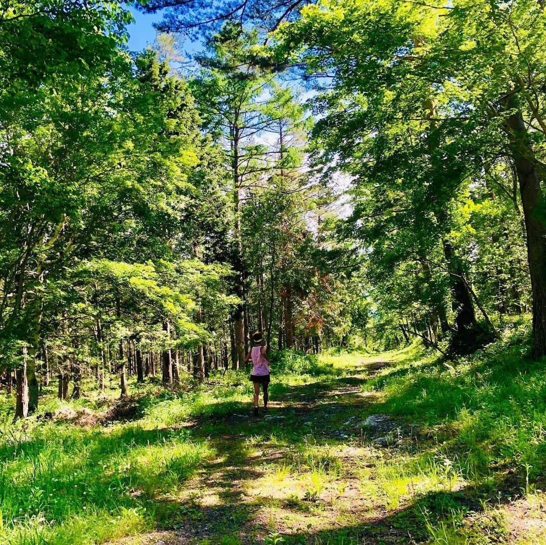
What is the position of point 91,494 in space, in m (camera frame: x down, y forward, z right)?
(2.44, 3.80, -2.00)

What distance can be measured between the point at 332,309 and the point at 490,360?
51.2 feet

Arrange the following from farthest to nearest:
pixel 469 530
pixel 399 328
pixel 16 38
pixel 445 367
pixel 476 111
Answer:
pixel 399 328
pixel 445 367
pixel 476 111
pixel 16 38
pixel 469 530

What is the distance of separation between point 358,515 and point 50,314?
12480 mm

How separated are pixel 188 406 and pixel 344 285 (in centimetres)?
2020

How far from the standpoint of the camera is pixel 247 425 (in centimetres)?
696

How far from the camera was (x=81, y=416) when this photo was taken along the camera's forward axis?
35.6 ft

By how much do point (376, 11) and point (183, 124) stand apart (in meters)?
11.1

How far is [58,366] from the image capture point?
14.4 meters

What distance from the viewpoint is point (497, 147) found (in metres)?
7.21

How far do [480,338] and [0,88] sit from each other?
1398 cm

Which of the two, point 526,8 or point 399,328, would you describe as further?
point 399,328

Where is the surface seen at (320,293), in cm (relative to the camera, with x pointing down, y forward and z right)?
(144, 2341, 320)

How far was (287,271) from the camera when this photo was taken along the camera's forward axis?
18344 millimetres

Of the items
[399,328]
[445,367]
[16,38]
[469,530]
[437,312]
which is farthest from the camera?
[399,328]

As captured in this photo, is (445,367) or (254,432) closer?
(254,432)

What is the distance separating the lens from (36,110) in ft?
24.9

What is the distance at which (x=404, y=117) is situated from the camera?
7.47 m

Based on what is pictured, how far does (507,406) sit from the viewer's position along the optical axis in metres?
5.14

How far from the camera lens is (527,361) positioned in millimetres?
7504

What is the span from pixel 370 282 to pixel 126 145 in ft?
31.8

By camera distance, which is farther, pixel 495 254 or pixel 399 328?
pixel 399 328

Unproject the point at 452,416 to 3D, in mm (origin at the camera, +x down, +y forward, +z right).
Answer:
(2361, 5672, 2937)
